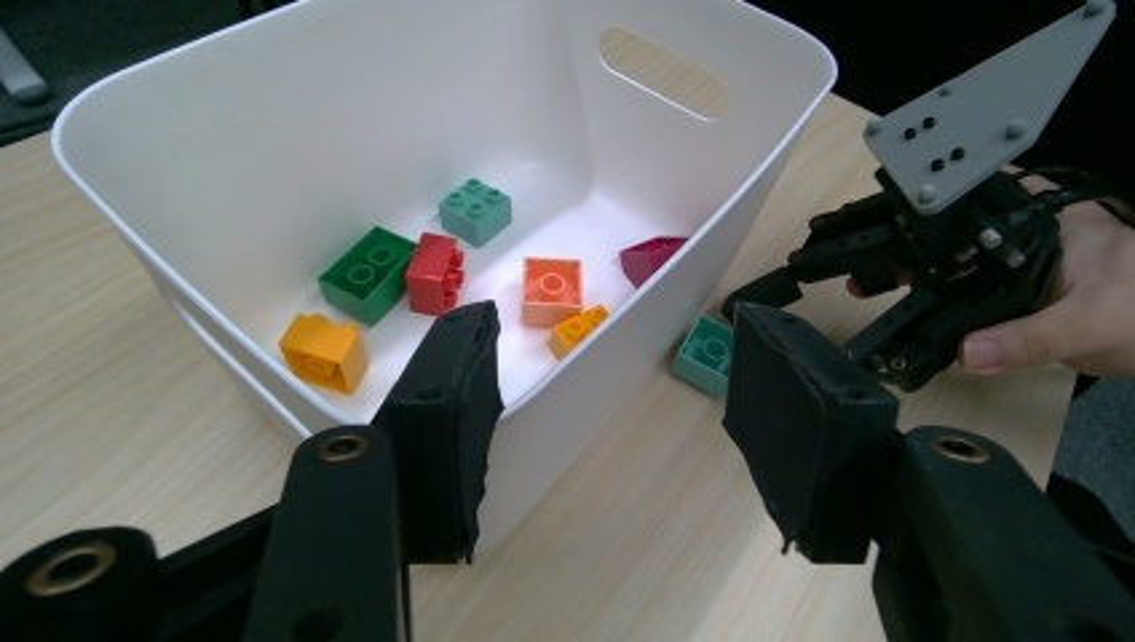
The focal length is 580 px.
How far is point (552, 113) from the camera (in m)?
0.368
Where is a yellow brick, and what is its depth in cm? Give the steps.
Location: (325, 351)
Opposite edges: (283, 338), (364, 365)
Apparent size = √((364 − 283)² + (365 − 338)²) = 85 px
Physical size ≈ 3.9 cm
Distance = focal length × physical size / apparent size = 580 × 3.9 / 85 = 26.6 cm
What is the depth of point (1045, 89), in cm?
19.8
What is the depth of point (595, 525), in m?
0.269
